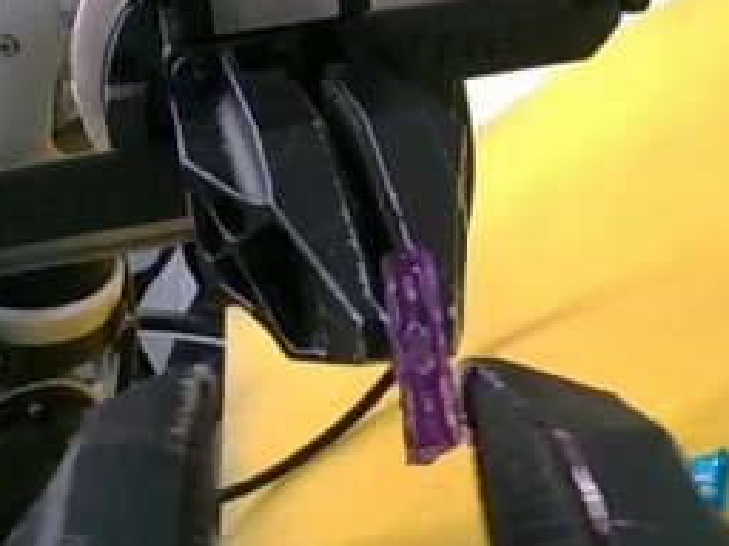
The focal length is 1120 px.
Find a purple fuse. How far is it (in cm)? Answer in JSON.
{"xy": [414, 285], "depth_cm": 10.1}
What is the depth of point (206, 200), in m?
0.142
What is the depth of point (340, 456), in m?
0.413
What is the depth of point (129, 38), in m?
0.177
